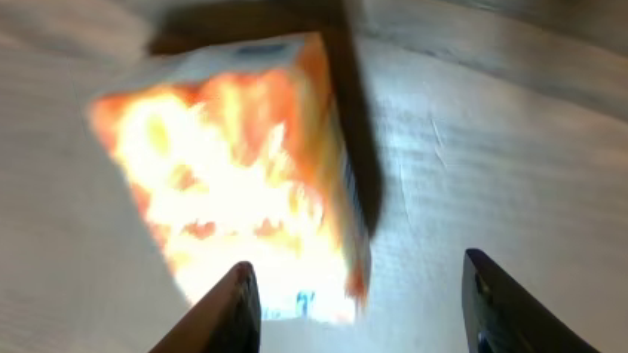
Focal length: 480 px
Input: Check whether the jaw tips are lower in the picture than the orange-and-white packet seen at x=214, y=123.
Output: Yes.
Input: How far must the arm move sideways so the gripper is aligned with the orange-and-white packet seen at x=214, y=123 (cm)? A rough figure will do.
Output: 3 cm left.
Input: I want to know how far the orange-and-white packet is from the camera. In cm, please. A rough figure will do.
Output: Approx. 10 cm.
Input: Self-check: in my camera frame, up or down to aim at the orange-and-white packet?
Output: Up.
